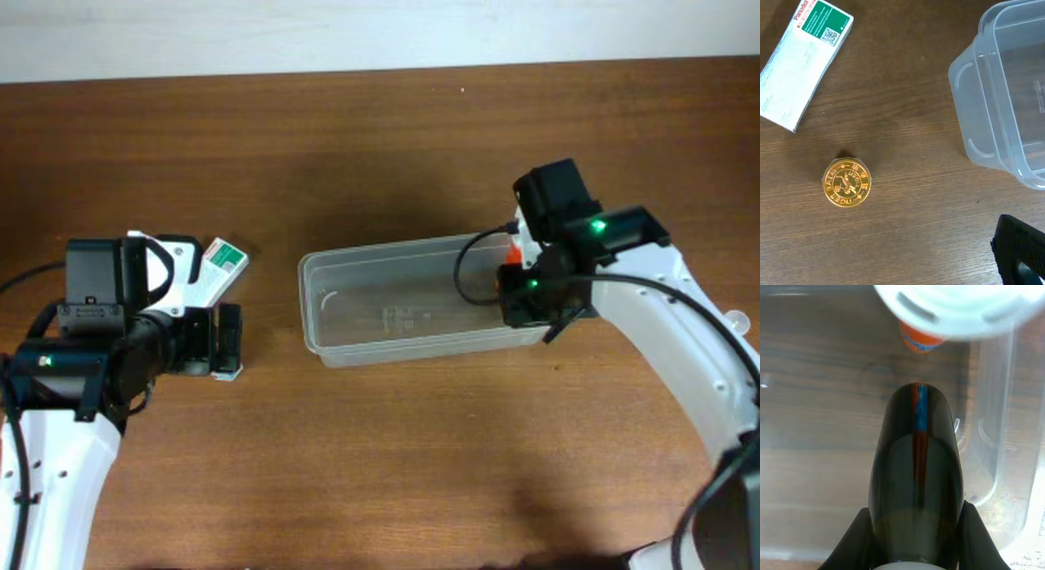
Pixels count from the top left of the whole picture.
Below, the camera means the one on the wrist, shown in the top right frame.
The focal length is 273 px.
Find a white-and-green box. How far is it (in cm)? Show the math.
Position in the image: (799, 60)
Edge pixels: (767, 119), (830, 4)
Size in the image = √((830 - 767)² + (119 - 4)²) = 131 px
True size ≈ 12.0 cm
Distance = focal length × true size / size in the image = 273 × 12.0 / 131 = 25.0 cm
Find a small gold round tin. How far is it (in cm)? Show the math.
Position in the image: (846, 183)
Edge pixels: (846, 157), (846, 207)
Size in the image = 207 - 157 = 50 px
True size ≈ 4.1 cm
Distance = focal length × true size / size in the image = 273 × 4.1 / 50 = 22.4 cm
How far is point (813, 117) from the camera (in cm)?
27.1
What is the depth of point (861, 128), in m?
0.27
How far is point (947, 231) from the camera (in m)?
0.27
